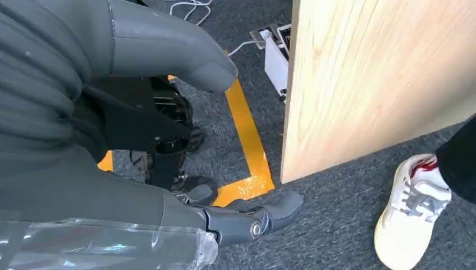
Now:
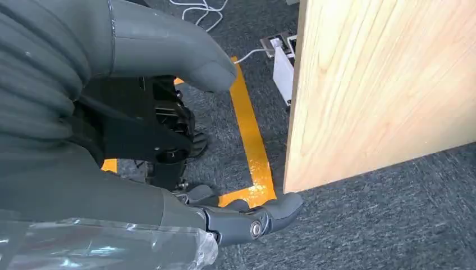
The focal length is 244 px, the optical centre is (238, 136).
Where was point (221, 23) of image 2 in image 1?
[210, 17]
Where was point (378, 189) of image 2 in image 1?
[372, 173]
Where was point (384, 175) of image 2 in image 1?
[377, 159]
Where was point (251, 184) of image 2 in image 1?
[249, 174]
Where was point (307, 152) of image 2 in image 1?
[303, 137]
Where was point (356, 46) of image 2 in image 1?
[348, 27]
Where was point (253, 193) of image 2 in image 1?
[251, 183]
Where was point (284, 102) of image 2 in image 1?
[277, 93]
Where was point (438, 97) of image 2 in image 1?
[427, 77]
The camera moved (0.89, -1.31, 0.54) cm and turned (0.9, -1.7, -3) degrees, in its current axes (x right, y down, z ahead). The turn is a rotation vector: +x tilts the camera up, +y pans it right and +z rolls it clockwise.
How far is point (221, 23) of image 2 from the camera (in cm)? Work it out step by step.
In image 1: (210, 17)
Lens distortion: small
Corrected for the turn = (210, 17) rotated by (-0.9, 1.7, 3) degrees = (224, 21)
Parallax in x = 224 - 221 = 3 px, too small to triangulate
Estimated depth ≈ 110.6 cm
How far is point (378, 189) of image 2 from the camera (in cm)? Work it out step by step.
In image 1: (372, 173)
Lens distortion: small
Corrected for the turn = (372, 173) rotated by (-0.9, 1.7, 3) degrees = (380, 185)
Parallax in y = 185 - 189 = -4 px, too small to triangulate
Estimated depth ≈ 68.9 cm
